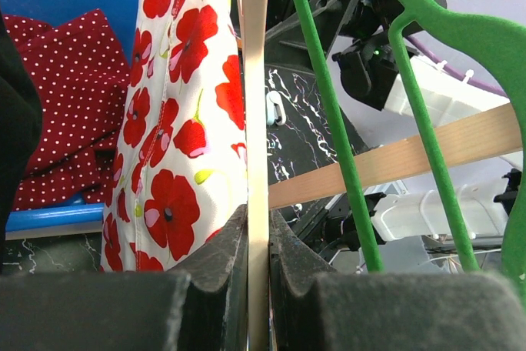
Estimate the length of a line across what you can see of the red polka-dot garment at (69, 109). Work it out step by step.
Physical size ≈ 20.8 cm
Endpoints: (65, 24), (74, 194)
Size in pixels = √((74 − 65)² + (194 − 24)²) = 170 px
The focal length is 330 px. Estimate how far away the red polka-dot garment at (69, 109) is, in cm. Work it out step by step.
Depth = focal length × physical size / size in pixels = 330 × 20.8 / 170 = 40.4 cm
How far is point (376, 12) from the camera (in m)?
0.349
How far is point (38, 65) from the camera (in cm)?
38.9
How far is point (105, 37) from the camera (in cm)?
42.5
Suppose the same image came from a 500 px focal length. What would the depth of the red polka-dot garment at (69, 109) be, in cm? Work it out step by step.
Depth = focal length × physical size / size in pixels = 500 × 20.8 / 170 = 61.2 cm
